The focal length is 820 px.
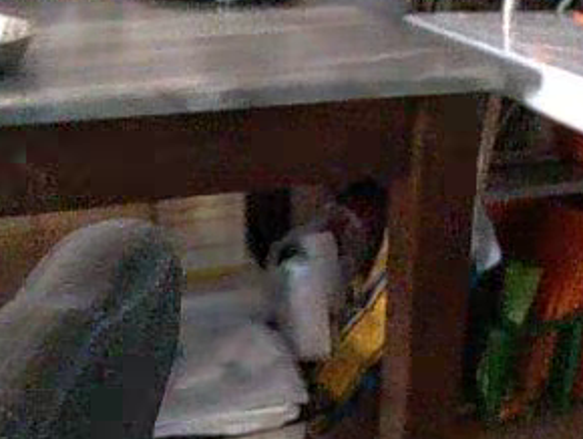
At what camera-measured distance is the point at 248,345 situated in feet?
3.639

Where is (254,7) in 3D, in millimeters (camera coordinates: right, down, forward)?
(-41, -253, 986)

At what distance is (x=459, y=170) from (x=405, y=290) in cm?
13.5

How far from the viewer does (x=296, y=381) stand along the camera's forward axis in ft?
3.453

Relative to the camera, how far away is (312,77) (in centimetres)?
66.1

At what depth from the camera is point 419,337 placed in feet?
2.628

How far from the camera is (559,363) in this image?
127.3cm

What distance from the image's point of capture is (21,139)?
610 millimetres

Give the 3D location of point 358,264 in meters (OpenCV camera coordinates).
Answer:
(0.101, 0.066, 1.193)

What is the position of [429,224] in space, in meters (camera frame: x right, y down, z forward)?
(0.129, 0.004, 0.751)

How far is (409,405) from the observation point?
32.69 inches

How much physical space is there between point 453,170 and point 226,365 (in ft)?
1.552

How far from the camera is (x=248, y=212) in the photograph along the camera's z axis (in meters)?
1.296

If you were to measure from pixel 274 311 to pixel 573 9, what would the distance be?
1.942ft

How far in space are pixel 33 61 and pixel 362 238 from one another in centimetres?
59.2

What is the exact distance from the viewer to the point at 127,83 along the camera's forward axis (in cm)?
64.2
